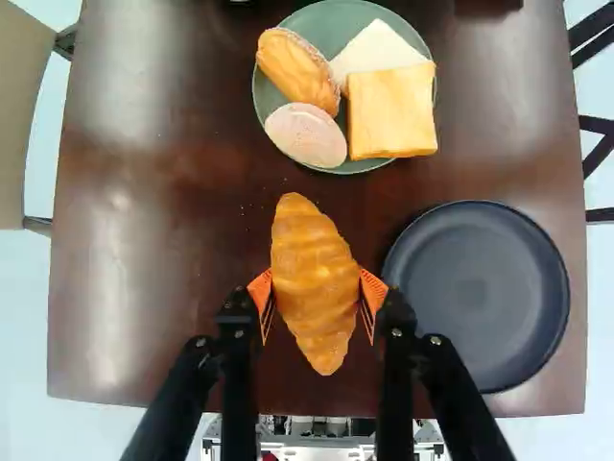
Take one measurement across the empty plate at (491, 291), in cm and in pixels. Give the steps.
Real size ≈ 25.7 cm
Endpoints: (415, 220), (555, 351)
Apparent size = sqrt((555 - 415)^2 + (351 - 220)^2) = 192 px
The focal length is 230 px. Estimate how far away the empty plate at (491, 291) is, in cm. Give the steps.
Distance = focal length * real size / apparent size = 230 * 25.7 / 192 = 30.8 cm
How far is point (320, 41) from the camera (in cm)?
33.6
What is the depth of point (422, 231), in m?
0.316
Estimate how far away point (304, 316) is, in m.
0.158
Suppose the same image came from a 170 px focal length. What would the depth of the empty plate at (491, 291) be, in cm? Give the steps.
Distance = focal length * real size / apparent size = 170 * 25.7 / 192 = 22.8 cm
